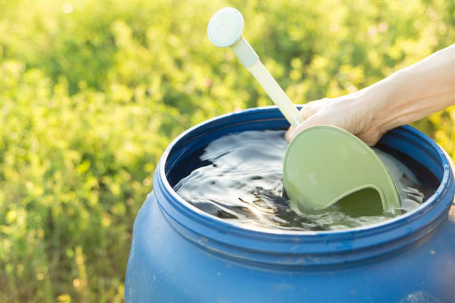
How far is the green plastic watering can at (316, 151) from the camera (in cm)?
129.5
